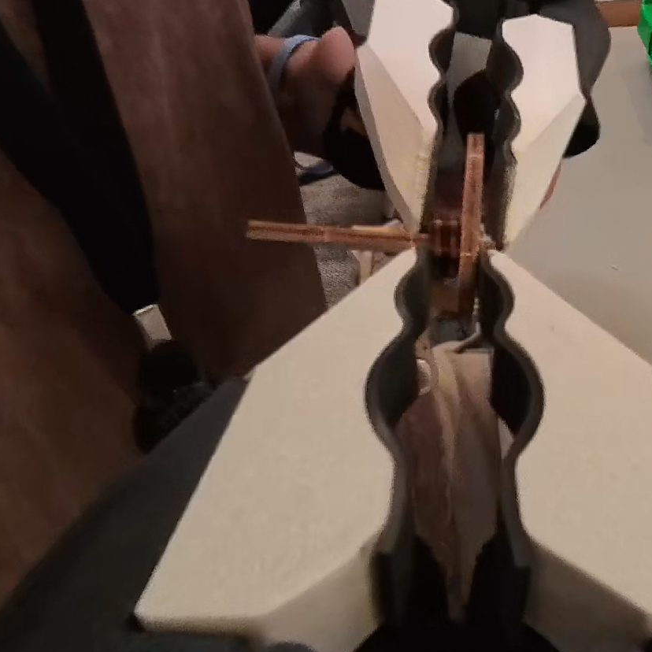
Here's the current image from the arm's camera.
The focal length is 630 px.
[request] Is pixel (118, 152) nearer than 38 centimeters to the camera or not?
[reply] yes
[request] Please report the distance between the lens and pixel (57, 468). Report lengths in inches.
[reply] around 6.9 inches
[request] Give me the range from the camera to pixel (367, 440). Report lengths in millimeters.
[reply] around 85 millimeters
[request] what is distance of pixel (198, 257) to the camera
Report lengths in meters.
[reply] around 0.221 meters
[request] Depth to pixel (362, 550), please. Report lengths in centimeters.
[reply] around 7.0 centimeters
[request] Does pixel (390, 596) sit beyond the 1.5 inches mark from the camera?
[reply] yes
